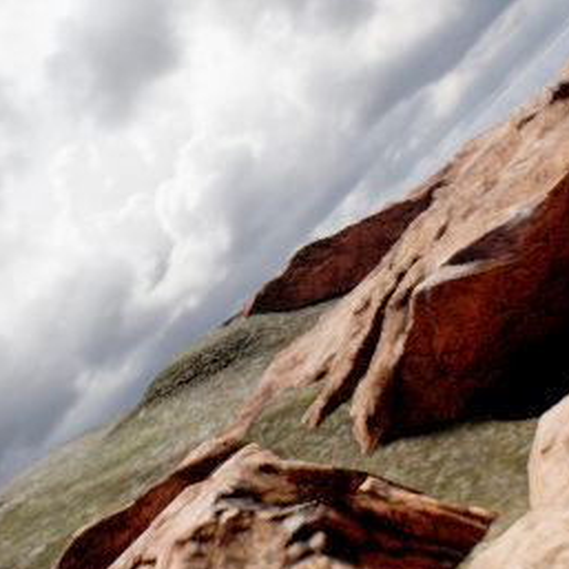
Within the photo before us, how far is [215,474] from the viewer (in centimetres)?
3873

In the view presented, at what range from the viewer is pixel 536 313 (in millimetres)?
35532

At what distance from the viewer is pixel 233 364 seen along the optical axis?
6989 centimetres

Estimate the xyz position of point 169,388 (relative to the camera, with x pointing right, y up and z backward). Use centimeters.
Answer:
(-1252, -1089, -7413)

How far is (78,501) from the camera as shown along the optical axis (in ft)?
176

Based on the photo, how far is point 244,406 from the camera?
52652mm

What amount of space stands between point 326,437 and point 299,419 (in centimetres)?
403

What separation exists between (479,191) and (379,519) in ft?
95.7

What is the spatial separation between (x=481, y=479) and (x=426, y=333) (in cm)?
784

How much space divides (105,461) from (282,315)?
83.4ft

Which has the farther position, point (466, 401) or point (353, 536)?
point (466, 401)

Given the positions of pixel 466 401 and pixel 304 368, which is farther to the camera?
pixel 304 368

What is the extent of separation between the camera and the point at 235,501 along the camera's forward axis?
911 inches

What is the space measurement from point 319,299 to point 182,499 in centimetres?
4629

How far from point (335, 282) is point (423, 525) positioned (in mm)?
59328

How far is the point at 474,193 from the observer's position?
152 ft

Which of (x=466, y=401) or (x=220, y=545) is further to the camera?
(x=466, y=401)

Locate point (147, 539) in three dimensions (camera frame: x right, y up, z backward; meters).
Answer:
(-6.61, -11.86, -33.17)

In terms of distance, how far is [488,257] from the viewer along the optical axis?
34.7 m

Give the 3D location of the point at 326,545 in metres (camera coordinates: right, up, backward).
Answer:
(0.97, -6.99, -19.77)

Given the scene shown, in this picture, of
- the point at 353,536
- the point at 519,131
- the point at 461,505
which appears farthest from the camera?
the point at 519,131

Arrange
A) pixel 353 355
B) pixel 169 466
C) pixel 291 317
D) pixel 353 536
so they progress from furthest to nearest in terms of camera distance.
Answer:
pixel 291 317 > pixel 169 466 > pixel 353 355 > pixel 353 536

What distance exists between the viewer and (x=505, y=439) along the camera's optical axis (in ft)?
96.5
